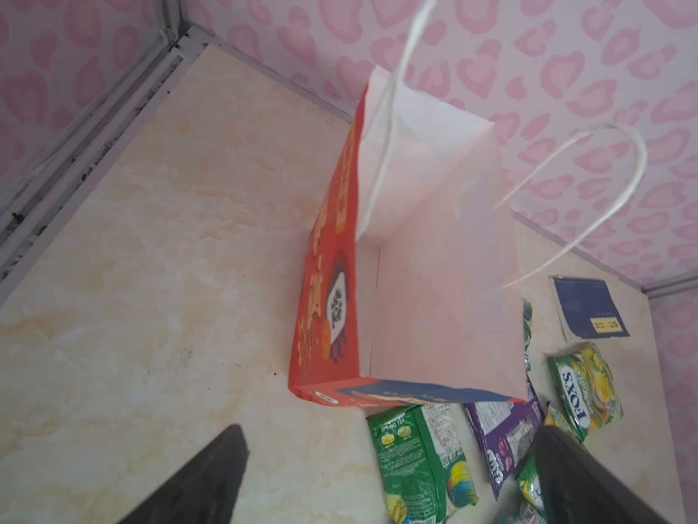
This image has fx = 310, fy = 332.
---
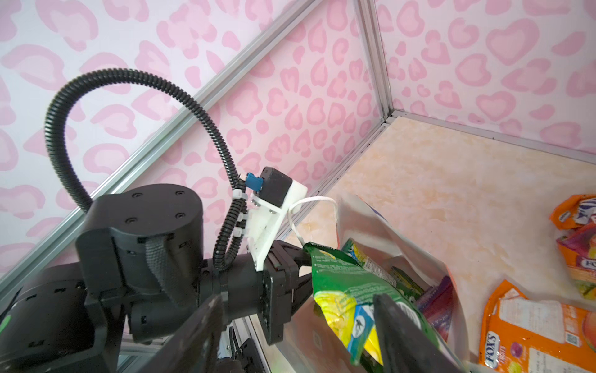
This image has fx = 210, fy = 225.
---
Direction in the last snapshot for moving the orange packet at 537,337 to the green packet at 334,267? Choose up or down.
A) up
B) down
A
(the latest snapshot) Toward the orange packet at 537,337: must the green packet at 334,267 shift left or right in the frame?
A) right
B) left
A
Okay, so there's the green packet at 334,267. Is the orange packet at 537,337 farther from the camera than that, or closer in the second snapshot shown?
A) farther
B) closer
A
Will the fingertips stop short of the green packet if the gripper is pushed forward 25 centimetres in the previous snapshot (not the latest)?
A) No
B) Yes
A
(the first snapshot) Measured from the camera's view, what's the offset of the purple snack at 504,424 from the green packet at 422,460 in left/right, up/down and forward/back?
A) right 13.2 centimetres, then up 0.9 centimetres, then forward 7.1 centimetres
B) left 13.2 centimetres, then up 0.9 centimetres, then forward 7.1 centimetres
A
